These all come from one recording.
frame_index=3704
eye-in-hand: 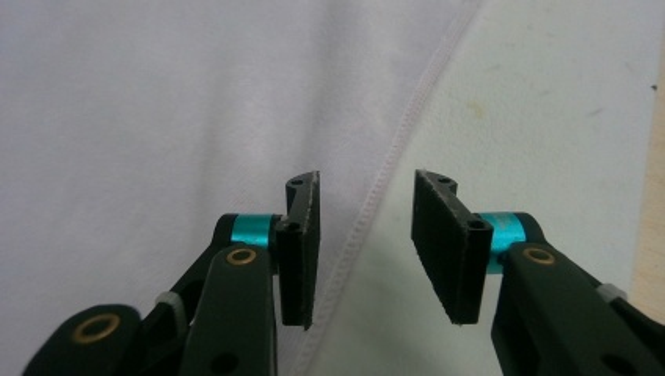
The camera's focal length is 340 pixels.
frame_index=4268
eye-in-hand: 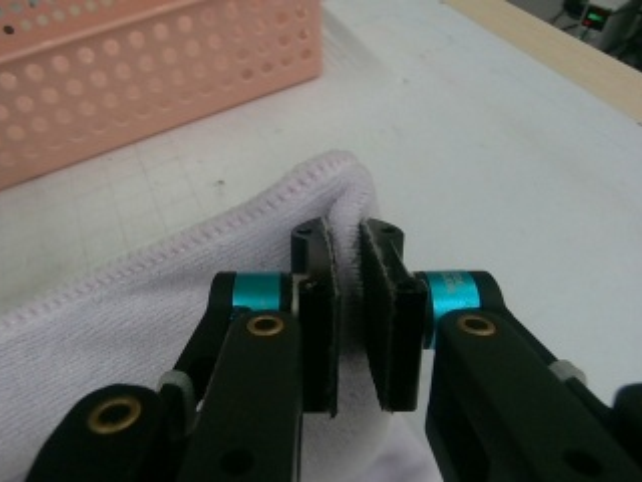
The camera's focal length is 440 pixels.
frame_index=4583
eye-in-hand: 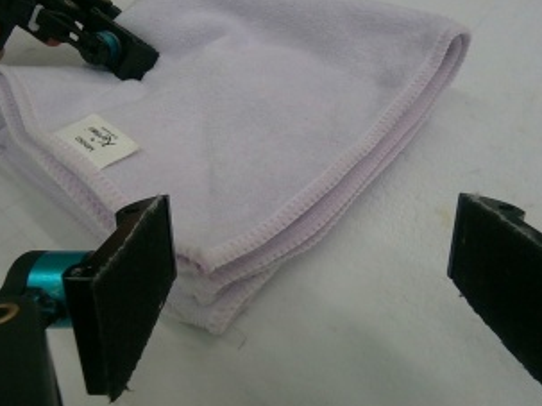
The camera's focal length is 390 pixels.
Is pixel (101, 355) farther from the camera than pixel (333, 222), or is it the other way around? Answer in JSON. {"value": "pixel (333, 222)"}
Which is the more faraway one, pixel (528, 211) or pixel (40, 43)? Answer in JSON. {"value": "pixel (40, 43)"}
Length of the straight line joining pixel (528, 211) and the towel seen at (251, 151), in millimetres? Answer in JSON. {"value_mm": 121}
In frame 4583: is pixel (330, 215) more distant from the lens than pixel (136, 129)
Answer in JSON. {"value": false}
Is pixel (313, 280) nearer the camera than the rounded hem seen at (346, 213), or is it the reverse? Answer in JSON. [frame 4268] {"value": "pixel (313, 280)"}
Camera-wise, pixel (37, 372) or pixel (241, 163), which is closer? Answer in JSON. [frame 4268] {"value": "pixel (37, 372)"}
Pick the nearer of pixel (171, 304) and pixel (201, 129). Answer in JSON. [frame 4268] {"value": "pixel (171, 304)"}
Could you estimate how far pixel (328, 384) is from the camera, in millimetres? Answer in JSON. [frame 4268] {"value_mm": 80}
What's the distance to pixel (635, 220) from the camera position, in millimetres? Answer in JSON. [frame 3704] {"value_mm": 129}
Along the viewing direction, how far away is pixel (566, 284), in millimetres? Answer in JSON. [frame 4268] {"value_mm": 212}
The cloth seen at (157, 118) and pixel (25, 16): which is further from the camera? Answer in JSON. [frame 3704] {"value": "pixel (25, 16)"}
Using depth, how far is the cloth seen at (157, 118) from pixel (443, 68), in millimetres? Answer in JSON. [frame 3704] {"value_mm": 142}
